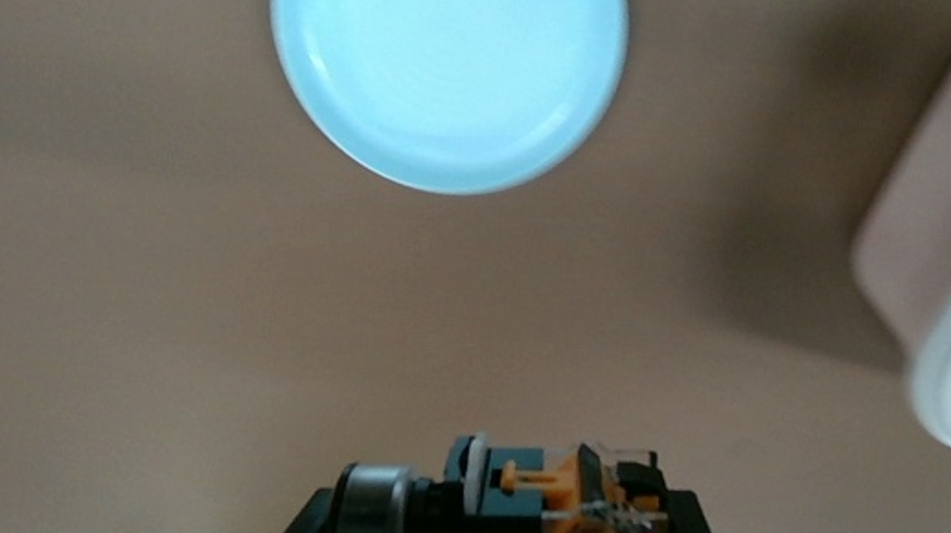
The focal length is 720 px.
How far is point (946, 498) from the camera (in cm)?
59.5
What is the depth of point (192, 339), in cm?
48.5
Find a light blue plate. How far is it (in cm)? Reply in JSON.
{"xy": [451, 10], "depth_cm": 39.0}
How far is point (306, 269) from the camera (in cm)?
46.5
